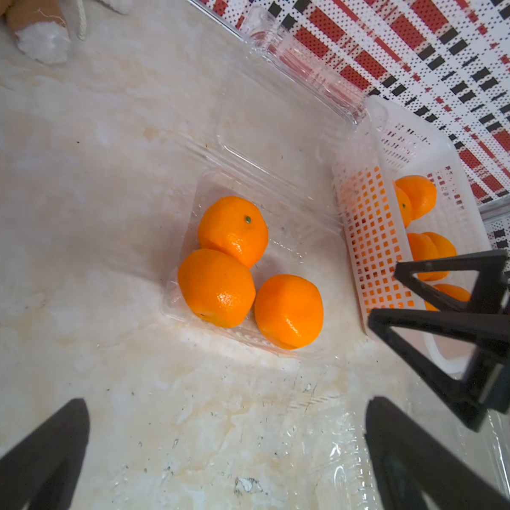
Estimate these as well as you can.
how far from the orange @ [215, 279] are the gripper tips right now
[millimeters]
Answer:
About 153 mm
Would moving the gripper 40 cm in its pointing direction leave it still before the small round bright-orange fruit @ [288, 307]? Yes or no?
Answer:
No
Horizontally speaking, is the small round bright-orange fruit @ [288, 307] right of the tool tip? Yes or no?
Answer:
Yes
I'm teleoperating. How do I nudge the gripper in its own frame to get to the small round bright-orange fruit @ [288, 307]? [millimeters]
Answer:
Right: 62 mm, down: 87 mm, forward: 170 mm
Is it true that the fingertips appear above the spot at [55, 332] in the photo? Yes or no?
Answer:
No
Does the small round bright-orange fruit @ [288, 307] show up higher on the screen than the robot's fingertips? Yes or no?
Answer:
Yes
